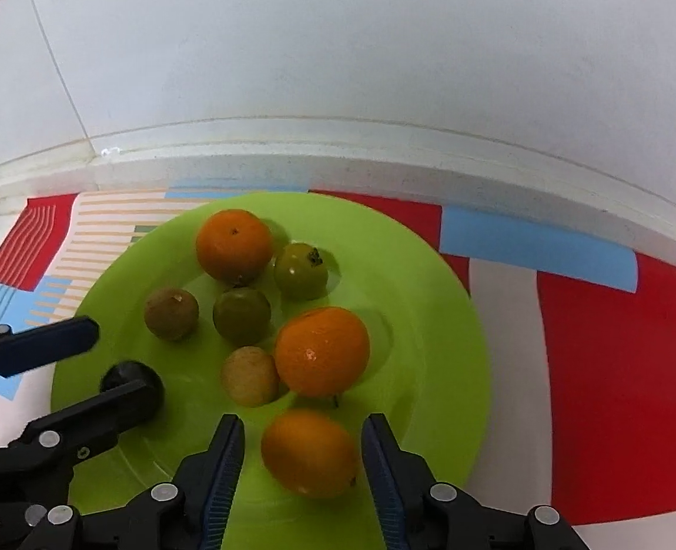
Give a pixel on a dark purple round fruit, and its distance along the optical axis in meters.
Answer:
(127,375), 0.136 meters

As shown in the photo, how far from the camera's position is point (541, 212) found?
0.687 ft

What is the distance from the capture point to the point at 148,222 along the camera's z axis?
0.233m

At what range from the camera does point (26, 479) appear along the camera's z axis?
58mm

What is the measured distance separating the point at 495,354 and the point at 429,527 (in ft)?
0.413

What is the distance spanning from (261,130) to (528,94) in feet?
0.543

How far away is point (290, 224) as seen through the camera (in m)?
0.209

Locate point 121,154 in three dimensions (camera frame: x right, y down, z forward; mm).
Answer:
(-165, -101, 237)

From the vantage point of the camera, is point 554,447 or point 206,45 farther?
point 206,45

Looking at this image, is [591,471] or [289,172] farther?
[289,172]

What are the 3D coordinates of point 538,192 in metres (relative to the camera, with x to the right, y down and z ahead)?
(0.127, -0.056, 0.201)

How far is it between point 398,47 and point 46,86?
259 millimetres

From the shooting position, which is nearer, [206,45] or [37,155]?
[206,45]

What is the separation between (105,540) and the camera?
49 millimetres

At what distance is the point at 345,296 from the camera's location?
18.7 cm

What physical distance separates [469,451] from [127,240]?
24.7 centimetres

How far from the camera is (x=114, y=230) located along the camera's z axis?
233 mm

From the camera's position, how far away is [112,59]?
178mm
